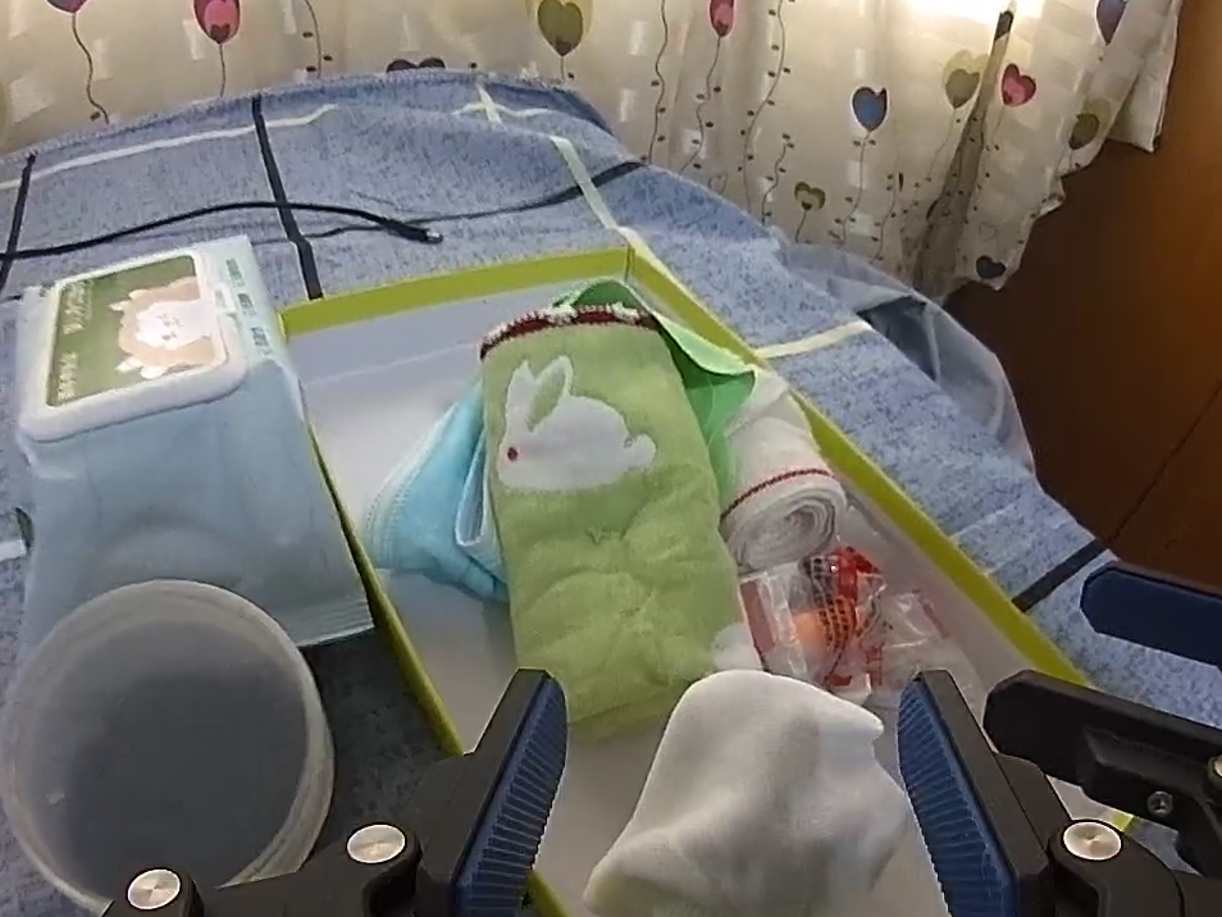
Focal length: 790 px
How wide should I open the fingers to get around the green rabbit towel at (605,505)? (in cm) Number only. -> 5.8
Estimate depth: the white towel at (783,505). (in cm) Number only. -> 21.7
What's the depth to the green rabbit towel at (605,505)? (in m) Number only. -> 0.198
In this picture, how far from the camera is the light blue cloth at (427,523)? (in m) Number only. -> 0.203
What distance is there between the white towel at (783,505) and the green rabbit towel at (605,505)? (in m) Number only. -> 0.050
